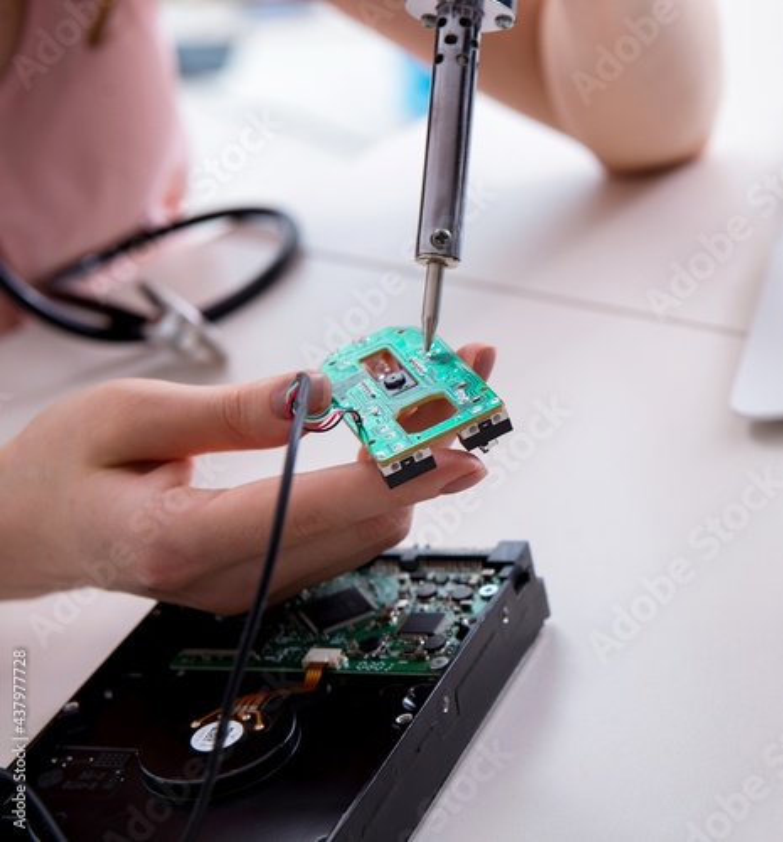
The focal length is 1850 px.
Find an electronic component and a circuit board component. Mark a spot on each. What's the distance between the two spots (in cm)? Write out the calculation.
Electronic component: pixel (404, 391), depth ≈ 47.5 cm
Circuit board component: pixel (371, 622), depth ≈ 49.5 cm
Gap in the image plane ≈ 6.2 cm
Depth gap = 49.5 − 47.5 = 2.0 cm
Total distance = √(gap in the image plane² + depth gap²) = √(6.2² + 2.0²) = 6.5 cm
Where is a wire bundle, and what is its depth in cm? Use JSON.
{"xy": [324, 416], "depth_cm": 47.6}
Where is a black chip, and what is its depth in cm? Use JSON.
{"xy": [337, 610], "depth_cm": 50.0}
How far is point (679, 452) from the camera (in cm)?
57.5
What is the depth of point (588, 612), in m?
0.518
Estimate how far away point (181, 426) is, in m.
0.495
